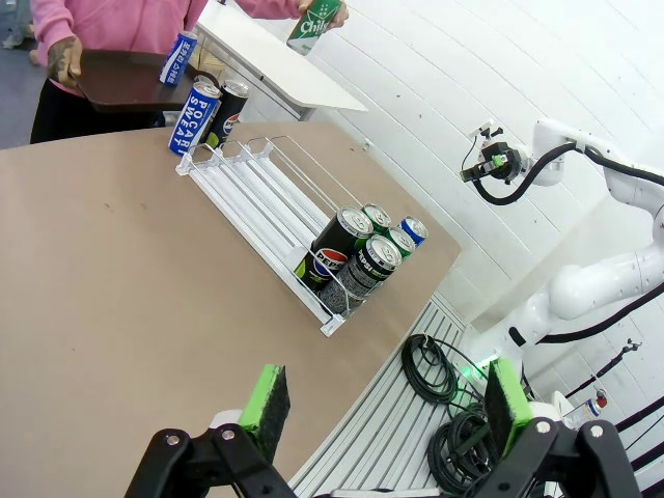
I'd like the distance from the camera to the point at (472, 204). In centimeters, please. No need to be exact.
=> 189 cm
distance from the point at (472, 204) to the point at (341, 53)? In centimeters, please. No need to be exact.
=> 114 cm
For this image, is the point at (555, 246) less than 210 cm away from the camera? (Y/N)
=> Y
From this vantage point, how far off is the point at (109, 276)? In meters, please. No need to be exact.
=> 0.40 m
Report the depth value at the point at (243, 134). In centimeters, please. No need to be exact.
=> 80 cm
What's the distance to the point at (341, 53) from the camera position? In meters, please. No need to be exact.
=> 1.98 m
